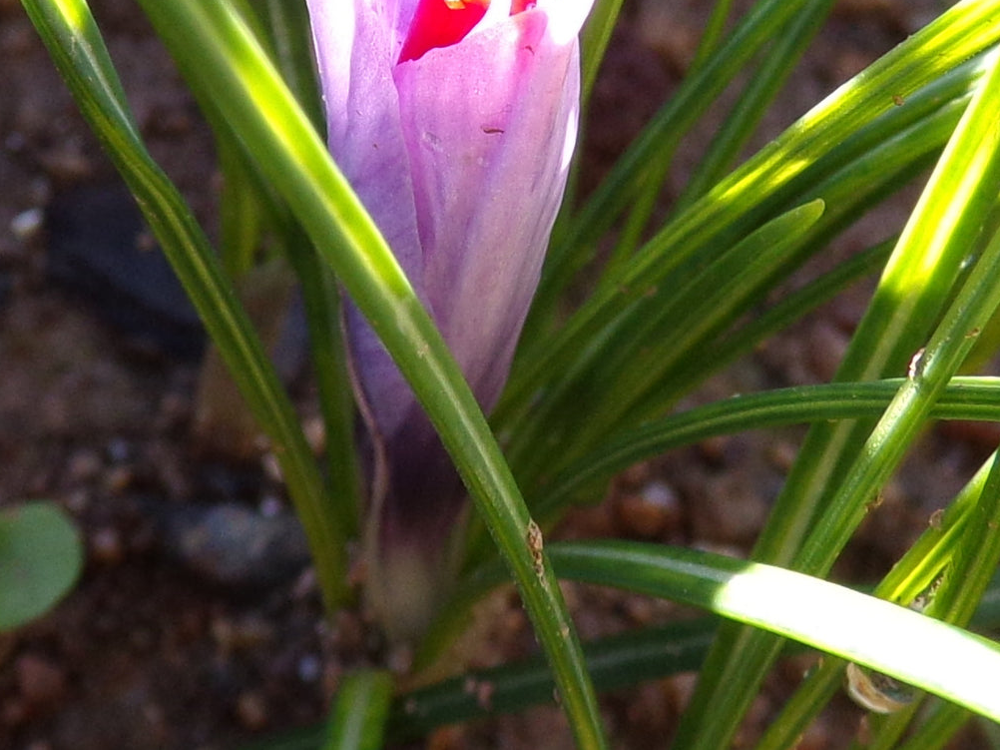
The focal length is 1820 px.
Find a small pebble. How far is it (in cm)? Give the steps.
Location: (239, 545)
Edge pixels: (168, 533), (307, 557)
Size in pixels = √((307 − 168)² + (557 − 533)²) = 141 px
True size ≈ 1.4 cm
Depth = focal length × true size ÷ size in pixels = 1820 × 1.4 ÷ 141 = 18.1 cm
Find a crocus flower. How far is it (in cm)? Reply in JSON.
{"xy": [443, 151], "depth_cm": 11.4}
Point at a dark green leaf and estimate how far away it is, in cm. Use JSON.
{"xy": [10, 568], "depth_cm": 17.0}
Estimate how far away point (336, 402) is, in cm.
14.8
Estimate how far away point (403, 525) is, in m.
0.15
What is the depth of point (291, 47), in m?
0.15
